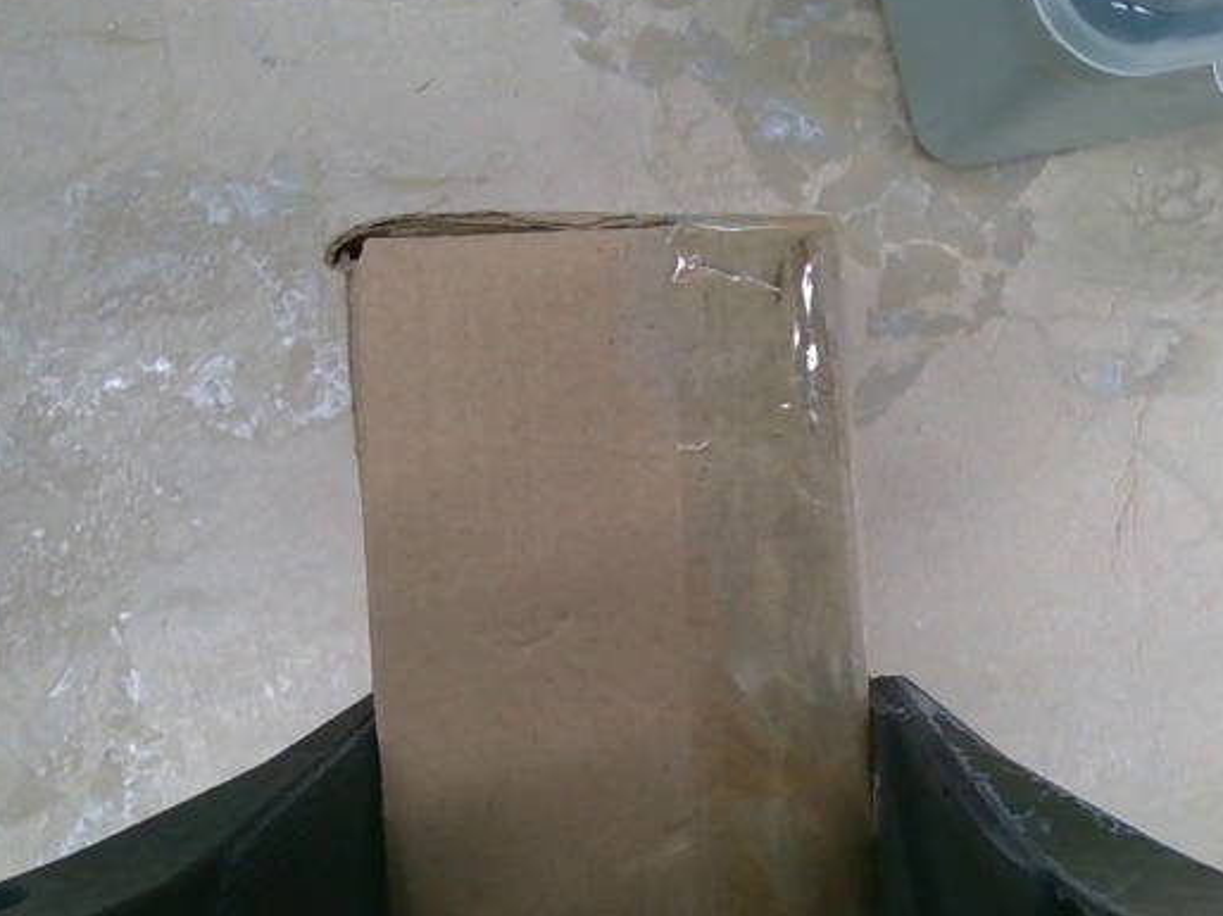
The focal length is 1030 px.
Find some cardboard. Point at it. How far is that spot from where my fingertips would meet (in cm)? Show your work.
Where the fingertips would meet: pixel (652, 693), depth: about 14.8 cm
Cardboard: pixel (619, 669), depth: about 12.2 cm
Ahead = object depth - fingertip depth = 12.2 - 14.8 = -2.6 cm
Right of the fingertips: about -0.3 cm
Down from the fingertips: about -0.7 cm
Straight-line distance = sqrt(ahead^2 + right^2 + down^2) = sqrt((-2.6)^2 + (-0.3)^2 + (-0.7)^2) = 2.7 cm
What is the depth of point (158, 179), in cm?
28.5
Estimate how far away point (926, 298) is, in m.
0.327
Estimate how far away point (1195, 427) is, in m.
0.344
